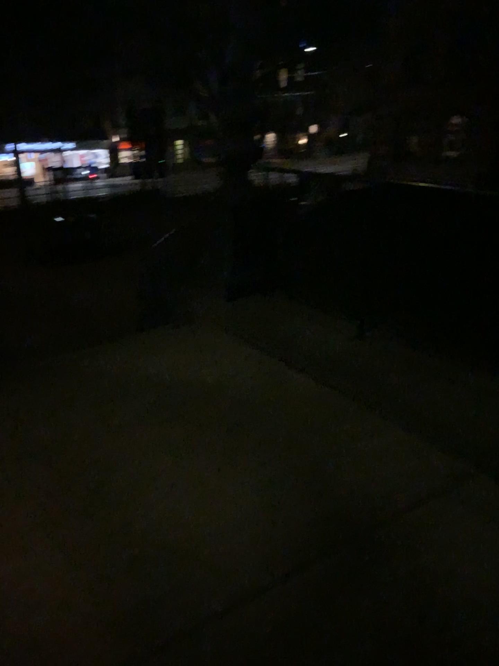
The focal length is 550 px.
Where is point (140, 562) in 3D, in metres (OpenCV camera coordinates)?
(-0.40, 0.86, 2.03)

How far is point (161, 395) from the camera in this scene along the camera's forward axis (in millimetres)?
3291

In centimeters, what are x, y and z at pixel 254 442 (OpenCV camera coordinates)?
(3, 59, 279)

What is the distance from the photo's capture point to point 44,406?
317 centimetres

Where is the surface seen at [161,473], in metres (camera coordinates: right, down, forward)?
(-0.40, 0.68, 2.54)

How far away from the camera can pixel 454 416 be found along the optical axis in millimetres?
2766

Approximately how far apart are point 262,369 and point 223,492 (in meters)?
1.29

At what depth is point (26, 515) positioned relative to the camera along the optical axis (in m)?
2.27

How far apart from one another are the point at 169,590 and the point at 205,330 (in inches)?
99.0

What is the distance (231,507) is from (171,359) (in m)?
1.64

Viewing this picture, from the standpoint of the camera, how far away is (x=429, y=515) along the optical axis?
7.40 feet

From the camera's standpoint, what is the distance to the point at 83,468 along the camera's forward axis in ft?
8.46

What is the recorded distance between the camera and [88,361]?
380 centimetres

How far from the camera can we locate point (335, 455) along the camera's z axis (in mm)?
2670

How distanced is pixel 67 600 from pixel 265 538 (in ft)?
2.41

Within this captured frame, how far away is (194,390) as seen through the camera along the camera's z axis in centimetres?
335
